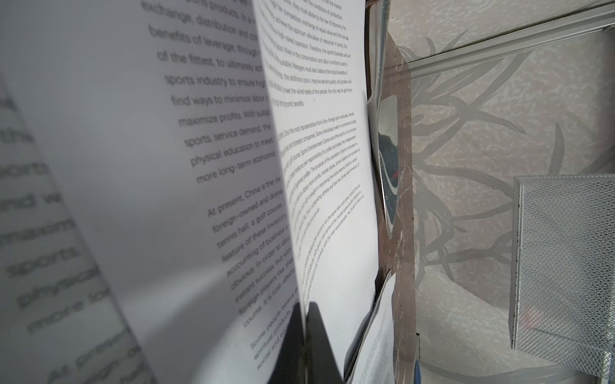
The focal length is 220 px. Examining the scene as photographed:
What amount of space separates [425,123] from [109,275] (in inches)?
25.70

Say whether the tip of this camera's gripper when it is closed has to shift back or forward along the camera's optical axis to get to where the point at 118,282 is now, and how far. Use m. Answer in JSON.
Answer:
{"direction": "back", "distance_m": 0.035}

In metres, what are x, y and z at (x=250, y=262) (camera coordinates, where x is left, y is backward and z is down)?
(0.025, -0.098, 0.030)

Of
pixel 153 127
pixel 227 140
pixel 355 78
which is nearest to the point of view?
pixel 153 127

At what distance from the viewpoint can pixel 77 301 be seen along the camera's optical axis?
0.052 meters

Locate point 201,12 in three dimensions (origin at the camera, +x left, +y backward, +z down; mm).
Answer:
(37, -76, -59)

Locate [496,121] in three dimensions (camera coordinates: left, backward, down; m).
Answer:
(-0.437, -0.494, -0.149)

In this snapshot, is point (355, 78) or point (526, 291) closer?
point (355, 78)

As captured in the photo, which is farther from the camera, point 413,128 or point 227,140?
point 413,128

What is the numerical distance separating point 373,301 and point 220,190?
0.230 m

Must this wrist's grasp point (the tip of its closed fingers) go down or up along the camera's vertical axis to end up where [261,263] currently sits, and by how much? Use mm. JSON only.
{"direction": "up", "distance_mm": 18}

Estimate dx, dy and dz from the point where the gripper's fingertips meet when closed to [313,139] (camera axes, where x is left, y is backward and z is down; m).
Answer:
(-0.005, -0.041, -0.081)

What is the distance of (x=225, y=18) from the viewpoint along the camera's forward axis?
3.29 inches

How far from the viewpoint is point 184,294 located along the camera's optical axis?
0.073 meters

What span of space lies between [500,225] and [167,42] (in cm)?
69.8

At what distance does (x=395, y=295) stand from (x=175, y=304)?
0.384m

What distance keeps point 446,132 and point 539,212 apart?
254mm

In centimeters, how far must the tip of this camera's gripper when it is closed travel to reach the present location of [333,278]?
7.3

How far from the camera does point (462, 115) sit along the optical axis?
1.716 feet

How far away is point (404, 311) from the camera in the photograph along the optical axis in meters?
0.464

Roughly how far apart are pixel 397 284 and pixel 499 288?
0.371m

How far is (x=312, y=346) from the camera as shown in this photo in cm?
6.8

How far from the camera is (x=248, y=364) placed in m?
0.097

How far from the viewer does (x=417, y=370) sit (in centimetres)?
63.0

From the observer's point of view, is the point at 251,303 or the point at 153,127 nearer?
the point at 153,127

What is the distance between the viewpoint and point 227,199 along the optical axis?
0.087 meters

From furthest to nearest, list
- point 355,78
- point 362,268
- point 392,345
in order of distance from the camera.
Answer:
point 392,345, point 362,268, point 355,78
